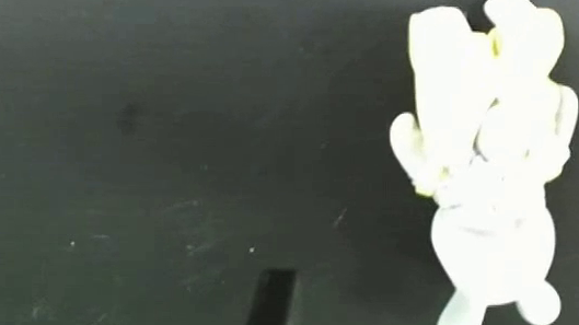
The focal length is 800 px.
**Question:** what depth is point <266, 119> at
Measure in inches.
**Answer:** Roughly 9.0in.

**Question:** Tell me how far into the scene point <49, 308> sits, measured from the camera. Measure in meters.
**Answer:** It's about 0.262m away.

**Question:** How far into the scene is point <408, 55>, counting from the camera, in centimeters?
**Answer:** Point <408, 55> sits about 21.7cm away.

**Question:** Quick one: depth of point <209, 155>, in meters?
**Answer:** About 0.235m from the camera.

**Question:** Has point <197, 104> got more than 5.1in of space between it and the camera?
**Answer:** Yep.

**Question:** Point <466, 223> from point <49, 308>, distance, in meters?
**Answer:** It comes to 0.137m.

